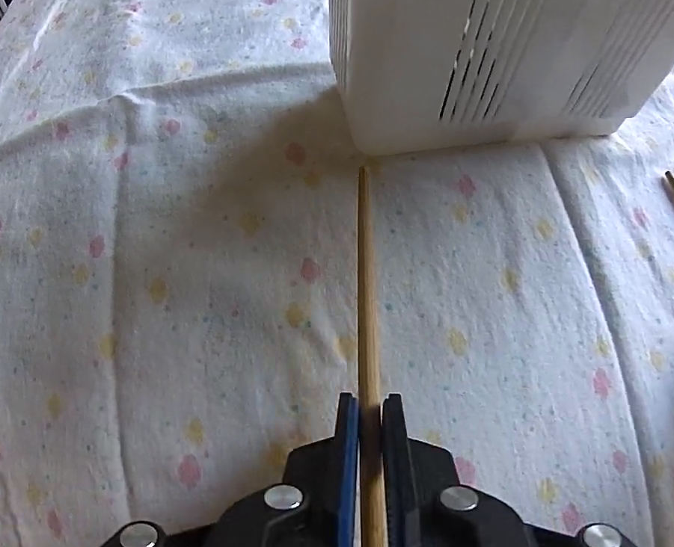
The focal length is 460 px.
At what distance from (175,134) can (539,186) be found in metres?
0.155

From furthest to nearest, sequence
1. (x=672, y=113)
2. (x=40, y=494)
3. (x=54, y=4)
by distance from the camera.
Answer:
(x=54, y=4)
(x=672, y=113)
(x=40, y=494)

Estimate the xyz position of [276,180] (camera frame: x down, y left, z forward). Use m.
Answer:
(-0.036, 0.023, 0.174)

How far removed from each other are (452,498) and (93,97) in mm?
229

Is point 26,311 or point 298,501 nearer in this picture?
point 298,501

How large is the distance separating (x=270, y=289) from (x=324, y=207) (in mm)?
37

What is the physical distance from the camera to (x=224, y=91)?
0.193m

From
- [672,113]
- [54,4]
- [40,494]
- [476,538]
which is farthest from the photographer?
[54,4]

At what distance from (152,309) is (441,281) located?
103mm

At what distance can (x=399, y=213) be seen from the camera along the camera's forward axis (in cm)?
16.8

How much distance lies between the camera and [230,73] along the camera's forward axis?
19.7 centimetres

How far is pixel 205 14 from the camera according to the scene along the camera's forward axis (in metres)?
0.220

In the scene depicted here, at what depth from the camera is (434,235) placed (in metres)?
0.165

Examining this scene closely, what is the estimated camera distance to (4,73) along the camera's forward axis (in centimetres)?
21.1

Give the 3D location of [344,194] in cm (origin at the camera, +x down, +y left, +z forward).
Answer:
(-3.0, -0.3, 17.2)

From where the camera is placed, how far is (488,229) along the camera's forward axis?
16.6 centimetres

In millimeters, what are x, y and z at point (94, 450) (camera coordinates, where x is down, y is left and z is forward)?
(59, 84, 134)

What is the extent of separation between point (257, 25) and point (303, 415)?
0.623 feet

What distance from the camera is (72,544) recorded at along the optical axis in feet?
0.395

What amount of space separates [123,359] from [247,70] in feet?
0.452

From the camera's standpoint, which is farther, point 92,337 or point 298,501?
point 92,337

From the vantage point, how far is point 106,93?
19.6 cm

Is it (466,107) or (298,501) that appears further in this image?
(466,107)
